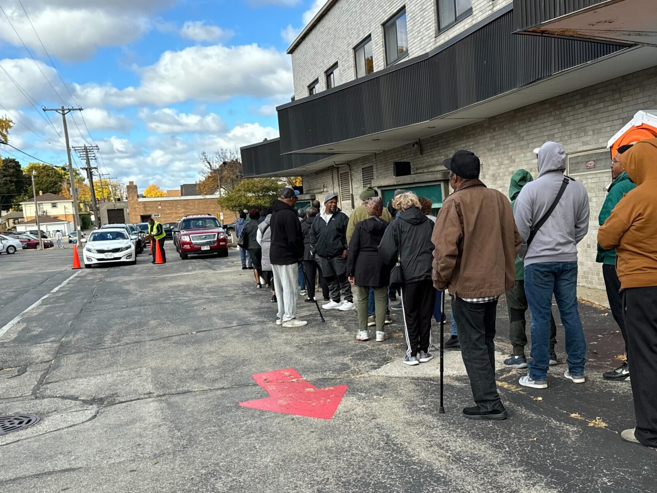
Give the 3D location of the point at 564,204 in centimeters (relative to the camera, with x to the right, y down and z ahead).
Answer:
(206, -37, 589)

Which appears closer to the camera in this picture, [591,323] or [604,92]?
[591,323]

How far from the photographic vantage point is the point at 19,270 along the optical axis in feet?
93.5

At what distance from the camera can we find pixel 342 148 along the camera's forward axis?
20.0 m

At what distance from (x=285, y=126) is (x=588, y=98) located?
37.5 feet

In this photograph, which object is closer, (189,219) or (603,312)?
(603,312)

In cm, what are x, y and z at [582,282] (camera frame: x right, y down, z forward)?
(457, 64, 1201)

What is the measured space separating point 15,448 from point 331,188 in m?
22.4

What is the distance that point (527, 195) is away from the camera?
5922 mm

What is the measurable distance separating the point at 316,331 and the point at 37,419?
423 cm

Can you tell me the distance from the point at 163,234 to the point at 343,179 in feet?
24.3

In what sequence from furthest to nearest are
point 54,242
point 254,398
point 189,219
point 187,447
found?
point 54,242 → point 189,219 → point 254,398 → point 187,447

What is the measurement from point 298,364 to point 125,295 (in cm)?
936

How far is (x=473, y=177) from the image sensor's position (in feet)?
17.8

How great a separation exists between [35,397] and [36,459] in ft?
7.11

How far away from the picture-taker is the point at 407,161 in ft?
63.5

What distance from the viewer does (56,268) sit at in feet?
92.1

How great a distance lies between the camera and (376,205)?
8.74 meters

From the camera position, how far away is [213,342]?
372 inches

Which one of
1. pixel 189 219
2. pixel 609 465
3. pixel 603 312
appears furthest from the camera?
pixel 189 219

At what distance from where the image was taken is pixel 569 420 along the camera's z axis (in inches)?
197

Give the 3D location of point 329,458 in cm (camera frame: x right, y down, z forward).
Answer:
(1, 146, 466)

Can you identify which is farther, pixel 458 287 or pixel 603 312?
pixel 603 312
